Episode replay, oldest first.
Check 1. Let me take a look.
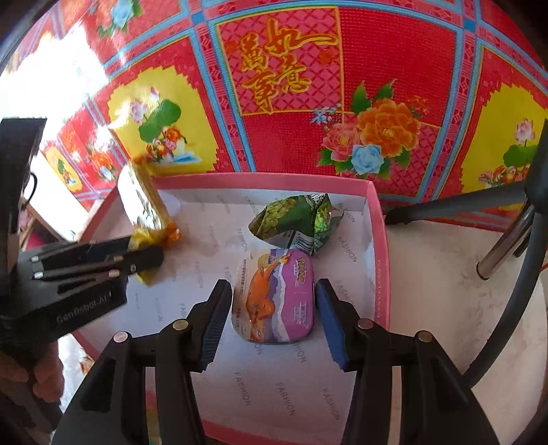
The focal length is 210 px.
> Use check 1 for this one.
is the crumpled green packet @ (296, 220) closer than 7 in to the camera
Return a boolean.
true
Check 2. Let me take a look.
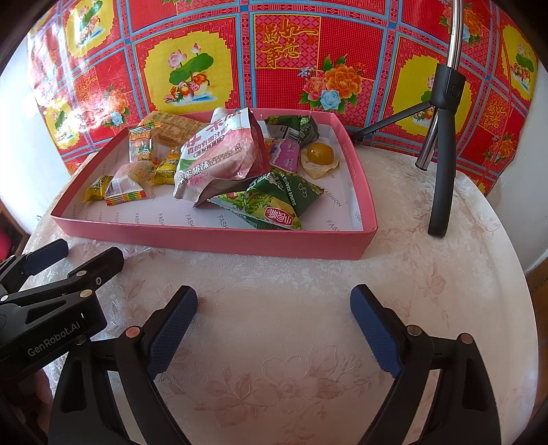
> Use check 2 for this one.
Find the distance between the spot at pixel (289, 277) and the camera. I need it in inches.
The depth is 5.0 in.
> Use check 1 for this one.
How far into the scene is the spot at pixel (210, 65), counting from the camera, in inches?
Somewhere near 3.7 in.
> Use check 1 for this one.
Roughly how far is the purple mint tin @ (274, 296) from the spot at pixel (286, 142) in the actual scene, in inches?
Close to 3.9 in.
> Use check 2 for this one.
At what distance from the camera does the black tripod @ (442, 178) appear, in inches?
5.3 in.
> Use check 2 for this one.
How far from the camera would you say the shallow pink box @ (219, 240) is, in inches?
I'd estimate 4.7 in.
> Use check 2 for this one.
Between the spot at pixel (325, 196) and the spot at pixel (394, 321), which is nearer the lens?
Going with the spot at pixel (394, 321).
